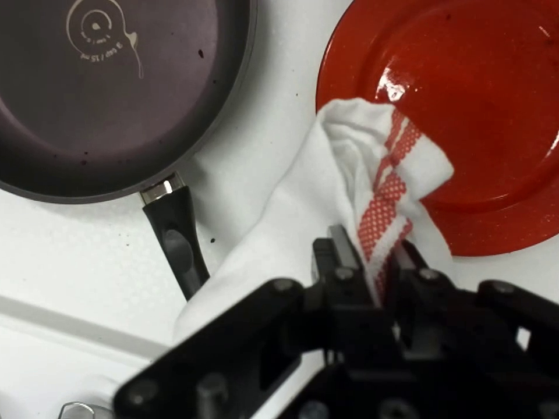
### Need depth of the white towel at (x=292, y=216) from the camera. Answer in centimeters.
It's 18.1 centimeters away.

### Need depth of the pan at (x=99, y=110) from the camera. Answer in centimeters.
It's 40.0 centimeters away.

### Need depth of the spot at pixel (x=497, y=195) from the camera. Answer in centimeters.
It's 37.1 centimeters away.

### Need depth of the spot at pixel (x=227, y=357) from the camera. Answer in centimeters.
It's 9.2 centimeters away.

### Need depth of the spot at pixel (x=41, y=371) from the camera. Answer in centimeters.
It's 43.6 centimeters away.

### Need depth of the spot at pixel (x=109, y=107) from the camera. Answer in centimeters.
It's 39.9 centimeters away.

